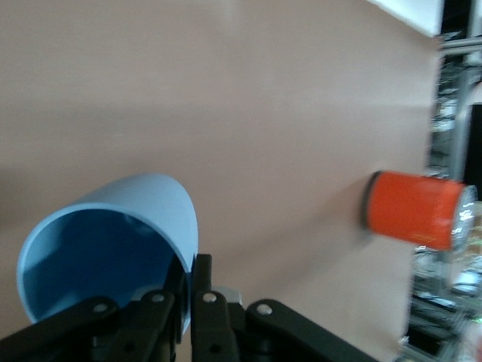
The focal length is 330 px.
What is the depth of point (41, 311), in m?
0.145
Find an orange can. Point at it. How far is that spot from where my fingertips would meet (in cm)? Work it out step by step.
Where the fingertips would meet: pixel (191, 286), depth: about 16.4 cm
Orange can: pixel (424, 210), depth: about 77.0 cm
Forward = object depth - fingertip depth = 77.0 - 16.4 = 60.6 cm
Right of the fingertips: about 51.0 cm
Down from the fingertips: about 5.4 cm
Distance = sqrt(forward^2 + right^2 + down^2) = sqrt(60.6^2 + 51.0^2 + 5.4^2) = 79.4 cm
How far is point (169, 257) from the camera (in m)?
0.227
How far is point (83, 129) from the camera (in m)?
0.354
